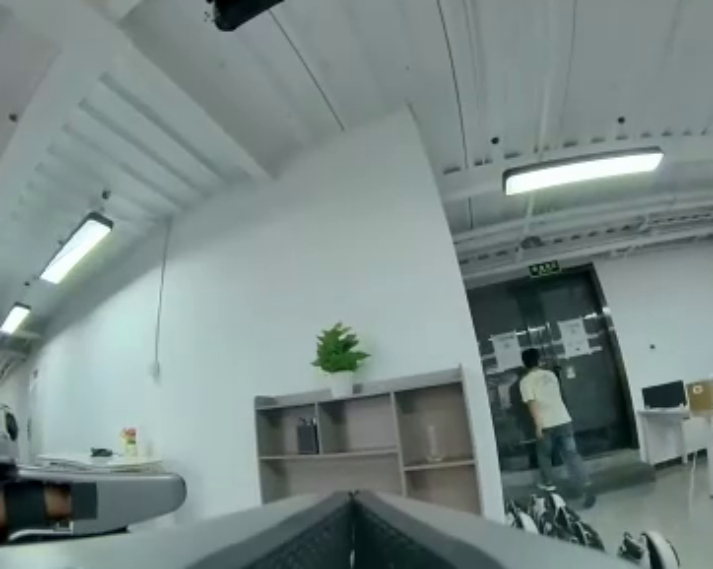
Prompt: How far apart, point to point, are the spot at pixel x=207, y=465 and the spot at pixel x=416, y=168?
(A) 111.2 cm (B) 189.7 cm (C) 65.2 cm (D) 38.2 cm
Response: (B) 189.7 cm

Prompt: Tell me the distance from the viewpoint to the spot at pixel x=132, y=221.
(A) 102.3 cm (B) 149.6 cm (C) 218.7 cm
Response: (C) 218.7 cm

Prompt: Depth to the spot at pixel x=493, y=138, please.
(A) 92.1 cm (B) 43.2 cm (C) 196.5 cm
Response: (C) 196.5 cm

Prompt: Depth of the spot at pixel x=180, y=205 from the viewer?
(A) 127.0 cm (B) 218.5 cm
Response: (B) 218.5 cm

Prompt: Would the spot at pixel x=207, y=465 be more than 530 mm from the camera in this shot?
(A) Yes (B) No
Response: (A) Yes

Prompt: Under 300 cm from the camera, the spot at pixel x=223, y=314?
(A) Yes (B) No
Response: (A) Yes

